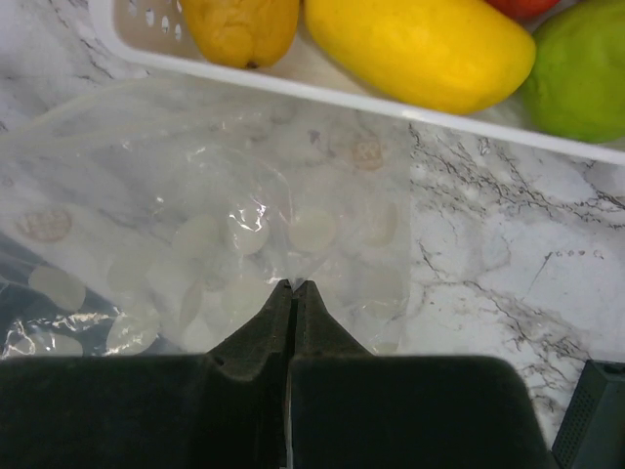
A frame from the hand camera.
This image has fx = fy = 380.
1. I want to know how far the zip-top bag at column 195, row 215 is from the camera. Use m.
The depth is 0.285 m.
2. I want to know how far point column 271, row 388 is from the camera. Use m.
The depth is 0.043 m.
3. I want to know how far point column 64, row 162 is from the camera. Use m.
The depth is 0.276 m.
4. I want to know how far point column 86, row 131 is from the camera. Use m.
The depth is 0.267 m.
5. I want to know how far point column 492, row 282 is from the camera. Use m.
The depth is 0.292 m.
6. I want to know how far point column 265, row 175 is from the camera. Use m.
The depth is 0.272 m.
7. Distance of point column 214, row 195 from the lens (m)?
Looks like 0.279 m.
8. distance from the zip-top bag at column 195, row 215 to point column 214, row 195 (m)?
About 0.022 m.
